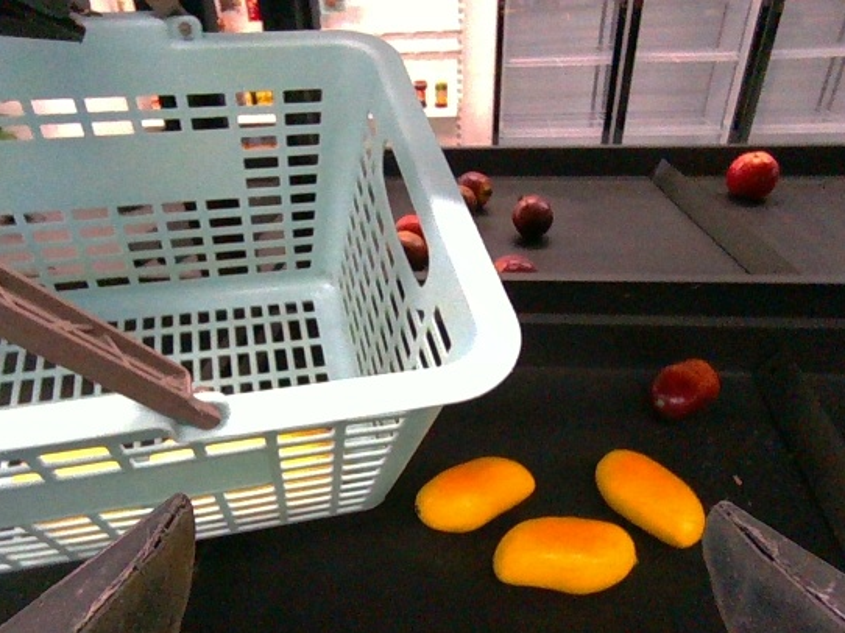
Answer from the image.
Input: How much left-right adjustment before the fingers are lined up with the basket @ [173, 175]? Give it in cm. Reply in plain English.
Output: The lateral move that lines the hand up with the basket @ [173, 175] is 16.0 cm to the left.
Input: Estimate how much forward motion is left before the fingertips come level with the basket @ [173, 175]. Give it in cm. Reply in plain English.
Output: Along where the gripper points, the separation between its tips and the basket @ [173, 175] is 35.3 cm.
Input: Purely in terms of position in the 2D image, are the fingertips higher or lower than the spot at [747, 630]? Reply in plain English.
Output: The fingertips are higher in the 2D image.
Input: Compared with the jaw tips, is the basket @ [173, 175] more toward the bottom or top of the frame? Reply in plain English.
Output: The basket @ [173, 175] is nearer the top of the frame than the jaw tips.
